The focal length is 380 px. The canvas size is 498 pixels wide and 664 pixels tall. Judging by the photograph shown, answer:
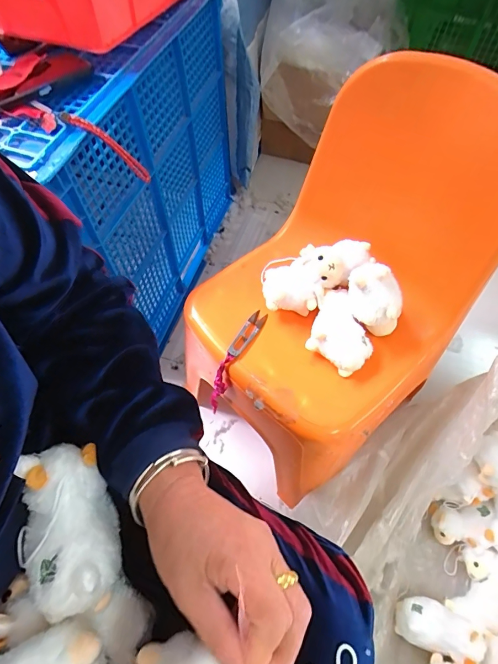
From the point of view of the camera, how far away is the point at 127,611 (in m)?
0.305

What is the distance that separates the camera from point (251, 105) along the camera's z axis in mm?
864

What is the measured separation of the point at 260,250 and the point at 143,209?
0.228 meters

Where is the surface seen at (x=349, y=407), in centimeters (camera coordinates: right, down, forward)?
(13.2, 10.0, 50.1)

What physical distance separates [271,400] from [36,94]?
0.501 m

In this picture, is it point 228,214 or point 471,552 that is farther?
point 228,214

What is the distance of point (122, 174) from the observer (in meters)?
0.594

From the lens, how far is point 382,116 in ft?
1.766

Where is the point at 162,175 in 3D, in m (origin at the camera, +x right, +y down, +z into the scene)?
(-0.166, -0.297, 0.727)

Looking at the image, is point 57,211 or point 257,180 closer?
point 57,211

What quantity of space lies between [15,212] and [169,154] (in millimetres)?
543

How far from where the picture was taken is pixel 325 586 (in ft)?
0.966

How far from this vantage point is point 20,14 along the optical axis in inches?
20.57

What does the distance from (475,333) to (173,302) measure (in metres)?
0.806

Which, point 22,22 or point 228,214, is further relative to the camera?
point 228,214

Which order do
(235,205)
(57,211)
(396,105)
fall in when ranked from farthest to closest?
1. (235,205)
2. (396,105)
3. (57,211)

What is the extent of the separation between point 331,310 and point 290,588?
0.384 metres

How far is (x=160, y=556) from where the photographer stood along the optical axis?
264mm

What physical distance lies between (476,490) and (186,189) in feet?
2.656

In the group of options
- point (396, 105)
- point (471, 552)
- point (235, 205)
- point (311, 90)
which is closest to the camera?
point (396, 105)

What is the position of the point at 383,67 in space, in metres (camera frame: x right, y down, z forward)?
(0.162, -0.318, 0.458)

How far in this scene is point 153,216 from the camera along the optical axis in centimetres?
72.3

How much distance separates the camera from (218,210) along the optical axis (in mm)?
1048
